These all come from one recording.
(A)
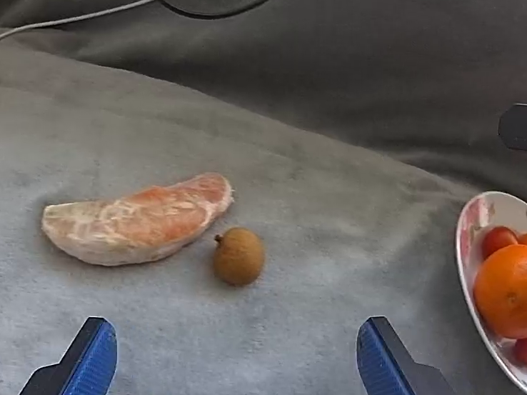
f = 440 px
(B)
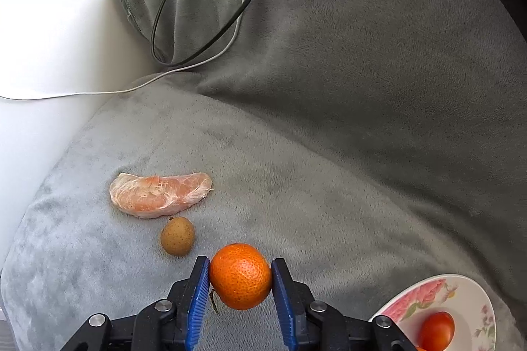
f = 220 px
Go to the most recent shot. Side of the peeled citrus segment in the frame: left.
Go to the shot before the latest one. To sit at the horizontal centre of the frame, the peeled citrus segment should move right.
